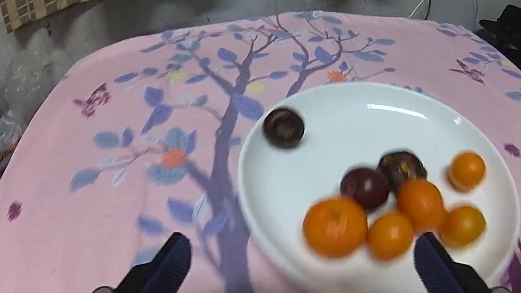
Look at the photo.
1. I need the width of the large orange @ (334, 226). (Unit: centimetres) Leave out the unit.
4.4
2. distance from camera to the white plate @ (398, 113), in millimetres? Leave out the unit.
308
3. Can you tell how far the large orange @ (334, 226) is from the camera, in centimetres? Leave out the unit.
18.1
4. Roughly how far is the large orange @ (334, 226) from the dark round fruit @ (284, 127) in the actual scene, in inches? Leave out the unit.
4.3
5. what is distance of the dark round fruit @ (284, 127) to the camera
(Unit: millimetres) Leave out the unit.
255
